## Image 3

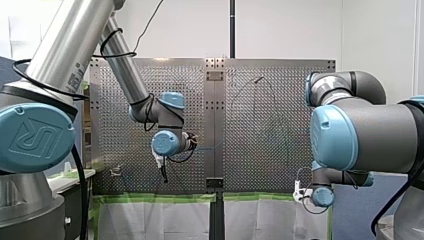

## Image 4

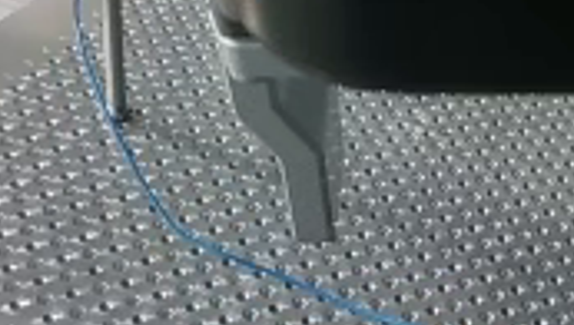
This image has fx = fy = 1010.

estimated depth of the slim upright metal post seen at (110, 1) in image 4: 64 cm
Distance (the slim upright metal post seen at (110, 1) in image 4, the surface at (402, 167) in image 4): 21 cm
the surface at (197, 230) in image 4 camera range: 61 cm
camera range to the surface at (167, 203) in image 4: 63 cm
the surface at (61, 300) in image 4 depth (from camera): 56 cm
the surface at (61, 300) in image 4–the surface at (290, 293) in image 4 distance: 12 cm
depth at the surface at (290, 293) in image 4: 58 cm
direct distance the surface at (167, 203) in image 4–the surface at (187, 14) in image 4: 22 cm
